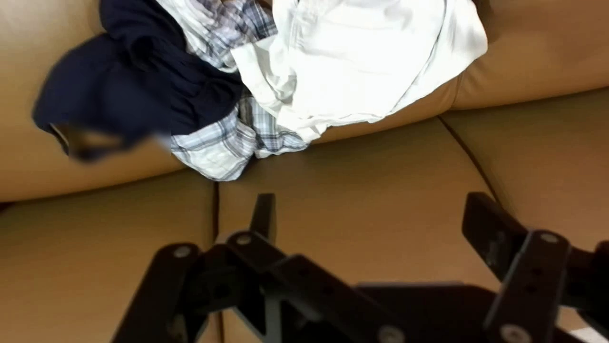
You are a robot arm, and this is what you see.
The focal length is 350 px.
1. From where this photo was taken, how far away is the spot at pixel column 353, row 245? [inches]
roughly 26.4 in
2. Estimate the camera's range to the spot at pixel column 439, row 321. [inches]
roughly 3.3 in
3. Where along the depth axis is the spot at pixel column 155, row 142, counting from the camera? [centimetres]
roughly 73.7 cm
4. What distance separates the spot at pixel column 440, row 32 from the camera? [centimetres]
roughly 53.8 cm
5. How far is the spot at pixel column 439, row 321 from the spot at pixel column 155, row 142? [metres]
roughly 0.748 m
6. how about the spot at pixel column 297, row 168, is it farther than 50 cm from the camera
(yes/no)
yes
